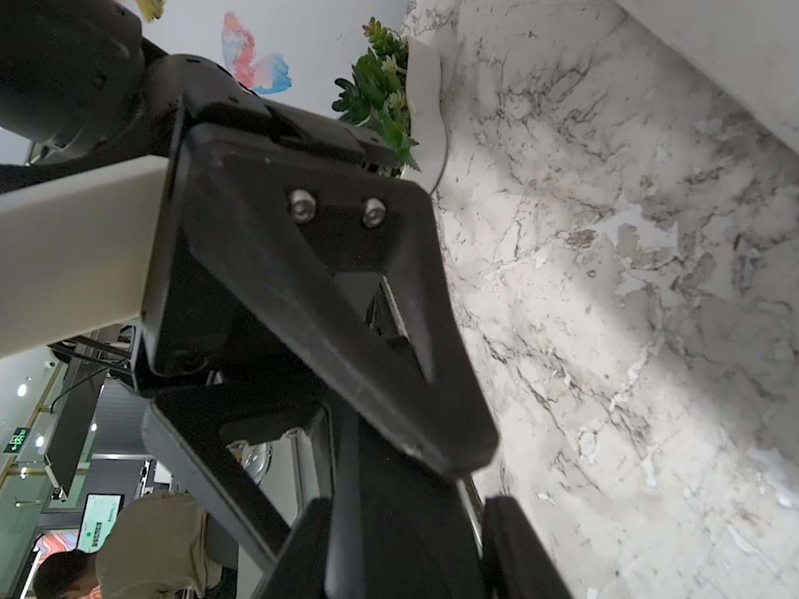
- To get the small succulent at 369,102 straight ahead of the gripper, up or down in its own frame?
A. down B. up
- B.
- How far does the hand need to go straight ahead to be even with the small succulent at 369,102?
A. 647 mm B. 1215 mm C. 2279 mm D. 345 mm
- D.
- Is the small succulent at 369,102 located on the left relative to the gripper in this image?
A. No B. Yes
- B.
